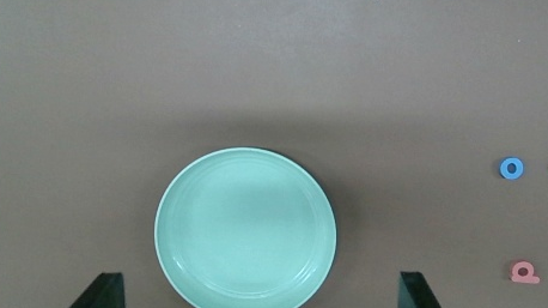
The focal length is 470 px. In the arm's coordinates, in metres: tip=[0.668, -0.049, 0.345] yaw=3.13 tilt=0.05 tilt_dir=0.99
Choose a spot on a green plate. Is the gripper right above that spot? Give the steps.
Green plate: pixel (247, 234)
Spot straight below the gripper: (291, 121)
Gap right in the image: about -0.053 m
Gap up in the image: about -0.126 m
Image right, in the arm's axes = (cos(yaw), sin(yaw)) = (cos(3.13), sin(3.13)) = (-1.000, 0.012)
Image up, in the arm's axes = (-sin(yaw), cos(yaw)) = (-0.012, -1.000)
Move = gap right * image right + gap up * image up = -0.053 * (-1.000, 0.012) + (-0.126) * (-0.012, -1.000) = (0.055, 0.125) m
Goal = tip + move = (0.668, -0.049) + (0.055, 0.125) = (0.723, 0.076) m
Length of the move = sqrt(0.055^2 + 0.125^2) = 0.137 m
Lined up (within 0.02 m)? 0.137 >= 0.02, so no
